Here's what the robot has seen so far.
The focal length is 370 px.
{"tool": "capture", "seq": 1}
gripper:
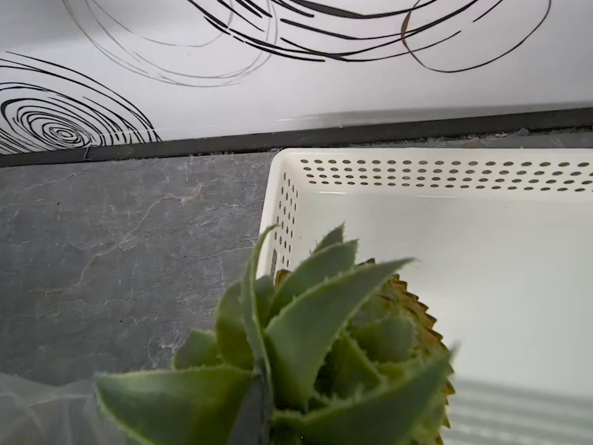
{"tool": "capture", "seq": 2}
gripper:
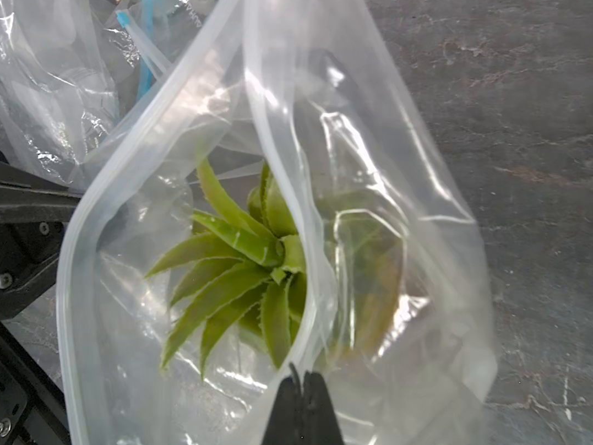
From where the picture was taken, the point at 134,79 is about 0.44m away.
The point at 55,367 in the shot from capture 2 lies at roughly 0.43m from the camera.
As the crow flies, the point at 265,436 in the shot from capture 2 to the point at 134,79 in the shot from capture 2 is 0.45m.
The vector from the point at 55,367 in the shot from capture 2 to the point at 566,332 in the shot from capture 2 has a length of 0.49m.
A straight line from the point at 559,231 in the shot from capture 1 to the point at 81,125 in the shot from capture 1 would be 0.61m long.
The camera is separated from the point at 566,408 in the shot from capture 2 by 0.27m.
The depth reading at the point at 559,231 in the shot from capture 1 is 0.36m.
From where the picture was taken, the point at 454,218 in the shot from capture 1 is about 0.39m away.
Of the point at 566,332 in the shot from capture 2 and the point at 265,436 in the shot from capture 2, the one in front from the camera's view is the point at 265,436 in the shot from capture 2.
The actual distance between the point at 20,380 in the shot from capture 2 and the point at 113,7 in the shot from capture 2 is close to 0.42m.
